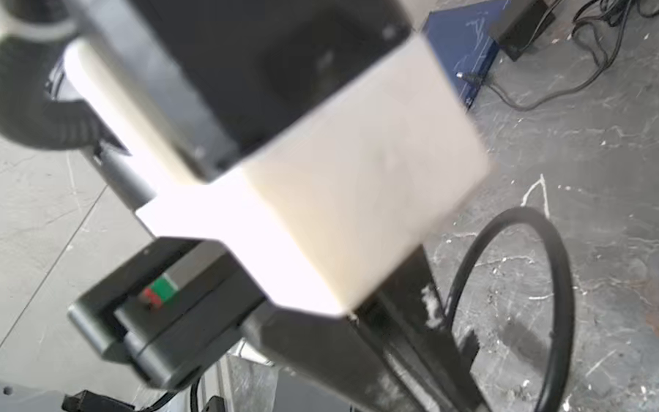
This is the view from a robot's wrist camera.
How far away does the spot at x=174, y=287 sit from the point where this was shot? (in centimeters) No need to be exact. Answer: 13 centimeters
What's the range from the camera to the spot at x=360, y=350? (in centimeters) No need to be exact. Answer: 13 centimeters
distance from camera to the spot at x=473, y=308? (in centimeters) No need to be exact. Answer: 31 centimeters
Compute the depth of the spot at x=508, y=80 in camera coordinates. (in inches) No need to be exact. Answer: 16 inches
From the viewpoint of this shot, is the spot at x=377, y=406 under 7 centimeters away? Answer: No
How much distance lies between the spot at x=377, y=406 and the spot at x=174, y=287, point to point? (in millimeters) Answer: 57 millimeters
